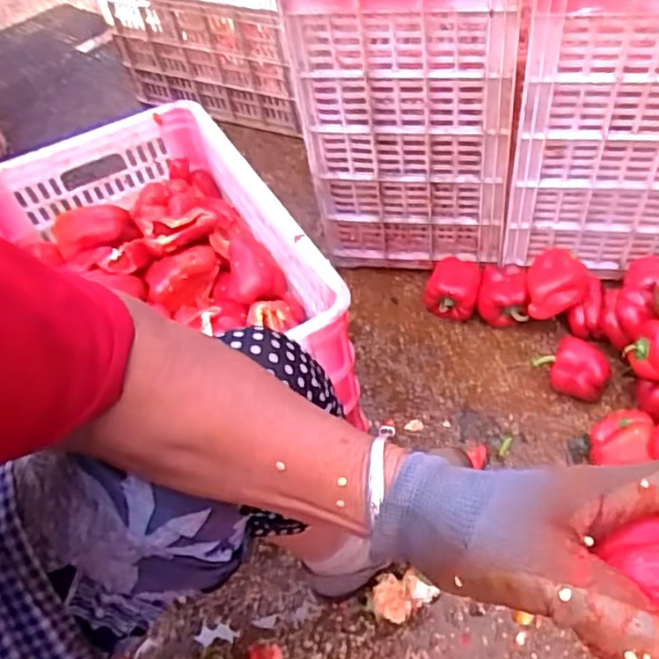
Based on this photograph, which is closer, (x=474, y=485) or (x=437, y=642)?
(x=474, y=485)

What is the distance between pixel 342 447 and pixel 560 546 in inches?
4.36

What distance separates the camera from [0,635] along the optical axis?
38.8 cm

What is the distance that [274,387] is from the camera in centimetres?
33.8

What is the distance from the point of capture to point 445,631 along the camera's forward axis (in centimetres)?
72.7

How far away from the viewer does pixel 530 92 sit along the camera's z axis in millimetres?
760

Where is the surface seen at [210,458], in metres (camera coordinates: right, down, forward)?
(-0.060, 0.066, 0.330)

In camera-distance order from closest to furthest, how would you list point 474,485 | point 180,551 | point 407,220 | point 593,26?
1. point 474,485
2. point 180,551
3. point 593,26
4. point 407,220

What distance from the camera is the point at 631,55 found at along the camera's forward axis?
0.702 meters

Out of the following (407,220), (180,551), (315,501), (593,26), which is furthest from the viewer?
(407,220)

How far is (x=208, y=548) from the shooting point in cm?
41.8

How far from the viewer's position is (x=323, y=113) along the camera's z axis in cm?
86.4

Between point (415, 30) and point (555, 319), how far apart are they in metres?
0.481

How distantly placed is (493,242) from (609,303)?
0.677 feet

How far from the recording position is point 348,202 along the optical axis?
989mm

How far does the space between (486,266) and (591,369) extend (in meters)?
0.257

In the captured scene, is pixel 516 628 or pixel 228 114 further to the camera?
pixel 228 114

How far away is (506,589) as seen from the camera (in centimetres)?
24.5

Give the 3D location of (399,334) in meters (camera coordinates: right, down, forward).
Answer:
(0.118, 0.008, 1.029)

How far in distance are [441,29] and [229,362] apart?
58.3cm

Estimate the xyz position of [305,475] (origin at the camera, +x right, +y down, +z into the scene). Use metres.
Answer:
(-0.011, 0.071, 0.308)

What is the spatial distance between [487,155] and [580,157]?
0.129 meters

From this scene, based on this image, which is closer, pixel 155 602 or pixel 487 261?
pixel 155 602
